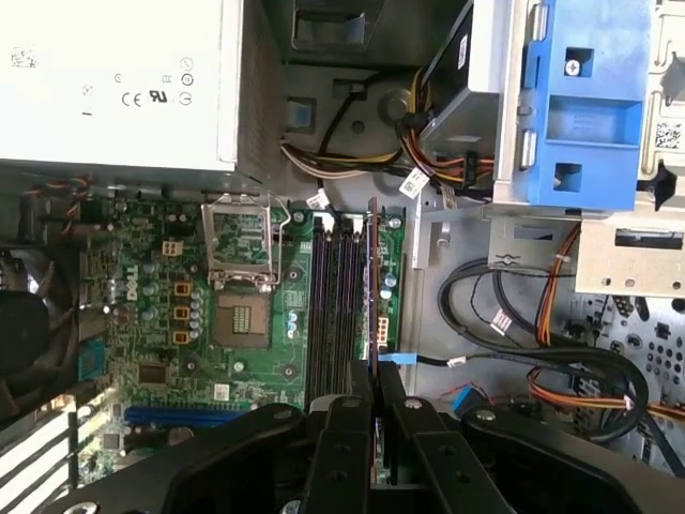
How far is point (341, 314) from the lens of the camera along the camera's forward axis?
31.6 cm

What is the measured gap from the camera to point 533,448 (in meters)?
0.096

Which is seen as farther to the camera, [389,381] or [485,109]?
[485,109]

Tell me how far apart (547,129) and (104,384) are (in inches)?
13.45

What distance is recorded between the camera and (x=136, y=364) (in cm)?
32.2

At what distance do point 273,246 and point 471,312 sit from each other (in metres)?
0.164

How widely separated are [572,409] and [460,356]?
92 millimetres

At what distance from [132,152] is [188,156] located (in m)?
0.023

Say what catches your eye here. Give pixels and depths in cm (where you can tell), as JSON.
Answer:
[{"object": "blue-fronted drive cage", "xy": [578, 107], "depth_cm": 16.7}, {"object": "processor socket", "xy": [241, 315], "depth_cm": 31.9}, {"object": "ram", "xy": [374, 290]}]

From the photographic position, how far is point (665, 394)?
25.2 cm

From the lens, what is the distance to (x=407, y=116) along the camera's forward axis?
0.251 metres

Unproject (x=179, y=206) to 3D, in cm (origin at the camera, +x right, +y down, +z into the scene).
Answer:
(-12.1, -4.1, 31.2)

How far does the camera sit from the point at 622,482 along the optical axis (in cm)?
8.0

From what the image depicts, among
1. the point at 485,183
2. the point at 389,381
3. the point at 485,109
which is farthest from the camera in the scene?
the point at 485,183

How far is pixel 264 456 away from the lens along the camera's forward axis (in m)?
0.102

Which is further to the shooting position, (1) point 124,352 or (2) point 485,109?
(1) point 124,352

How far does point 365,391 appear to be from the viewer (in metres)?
0.138

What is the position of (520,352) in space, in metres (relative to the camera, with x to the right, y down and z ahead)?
(0.131, 0.067, 0.310)
